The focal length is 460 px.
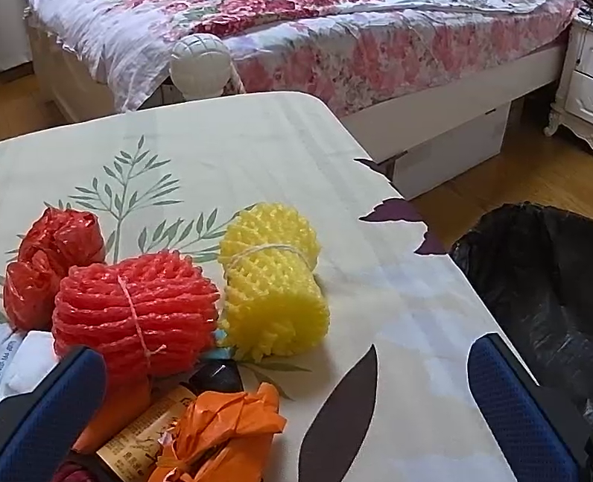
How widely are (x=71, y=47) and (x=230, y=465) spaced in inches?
43.25

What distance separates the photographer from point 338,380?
0.213 metres

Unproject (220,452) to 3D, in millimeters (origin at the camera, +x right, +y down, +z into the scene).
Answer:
(-25, 73, 143)

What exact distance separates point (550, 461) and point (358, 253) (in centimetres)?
21.5

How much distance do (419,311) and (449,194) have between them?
125.0 centimetres

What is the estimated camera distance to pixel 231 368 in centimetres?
21.2

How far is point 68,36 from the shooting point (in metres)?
0.955

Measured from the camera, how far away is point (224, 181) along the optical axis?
33.8 cm

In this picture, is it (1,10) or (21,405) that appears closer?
(21,405)

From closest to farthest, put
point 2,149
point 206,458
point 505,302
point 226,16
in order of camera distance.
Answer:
point 206,458 → point 2,149 → point 505,302 → point 226,16

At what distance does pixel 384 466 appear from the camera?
17.9 cm

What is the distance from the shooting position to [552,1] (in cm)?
133.4

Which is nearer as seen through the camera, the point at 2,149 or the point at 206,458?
the point at 206,458

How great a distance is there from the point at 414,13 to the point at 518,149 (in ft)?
3.160

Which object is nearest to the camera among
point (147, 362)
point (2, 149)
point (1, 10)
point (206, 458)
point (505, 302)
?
point (206, 458)

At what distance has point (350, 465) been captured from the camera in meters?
0.179

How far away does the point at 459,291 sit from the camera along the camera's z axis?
0.861 feet

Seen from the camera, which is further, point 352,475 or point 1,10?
point 1,10

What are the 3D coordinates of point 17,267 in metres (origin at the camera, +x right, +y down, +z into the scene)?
(-0.146, 0.015, 0.208)

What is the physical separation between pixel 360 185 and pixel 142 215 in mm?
161

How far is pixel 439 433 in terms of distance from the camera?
19.2 centimetres

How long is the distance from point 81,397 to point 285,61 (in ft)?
2.405

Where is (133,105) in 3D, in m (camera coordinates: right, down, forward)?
(-0.258, -0.213, 0.670)
